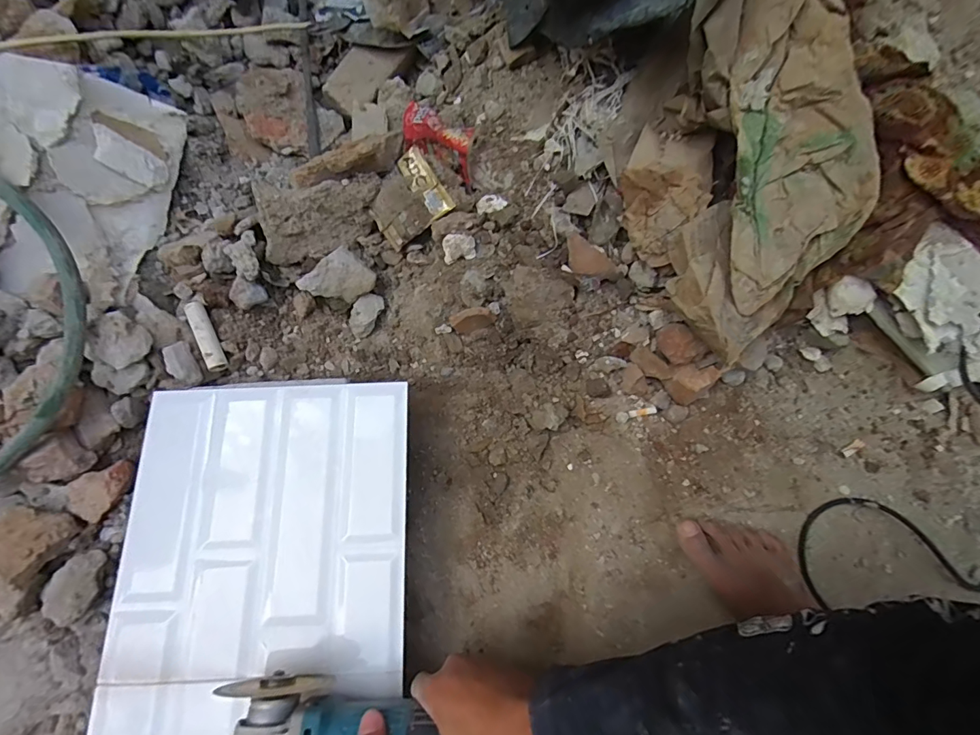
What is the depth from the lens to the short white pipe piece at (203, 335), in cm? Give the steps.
Edges: (191, 300), (220, 370)
Physical size parallel to the image plane ≈ 9.6 cm
Size in pixels = √((220 − 191)² + (370 − 300)²) = 76 px
Focal length ≈ 450 px
Depth = focal length × physical size ÷ size in pixels = 450 × 9.6 ÷ 76 = 56.8 cm
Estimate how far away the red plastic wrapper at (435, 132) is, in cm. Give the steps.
Edges: (410, 102), (468, 185)
Physical size parallel to the image plane ≈ 12.8 cm
Size in pixels = √((468 − 410)² + (185 − 102)²) = 101 px
Depth = focal length × physical size ÷ size in pixels = 450 × 12.8 ÷ 101 = 57.0 cm
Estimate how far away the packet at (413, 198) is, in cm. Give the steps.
Edges: (376, 223), (436, 175)
Physical size parallel to the image plane ≈ 9.9 cm
Size in pixels = √((436 − 376)² + (223 − 175)²) = 77 px
Depth = focal length × physical size ÷ size in pixels = 450 × 9.9 ÷ 77 = 57.9 cm
